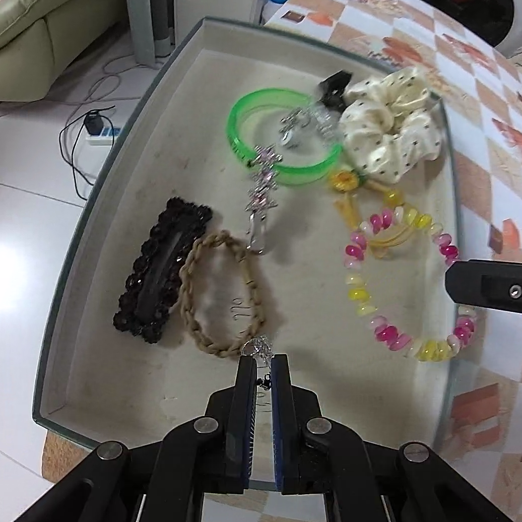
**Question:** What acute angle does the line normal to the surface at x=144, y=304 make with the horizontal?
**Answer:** 86°

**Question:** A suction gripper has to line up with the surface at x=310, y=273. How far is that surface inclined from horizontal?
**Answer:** 0°

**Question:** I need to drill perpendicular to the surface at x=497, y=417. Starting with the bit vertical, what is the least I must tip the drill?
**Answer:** 0°

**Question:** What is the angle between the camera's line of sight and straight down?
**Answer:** 19°

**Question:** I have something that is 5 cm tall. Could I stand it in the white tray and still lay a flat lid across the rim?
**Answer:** no

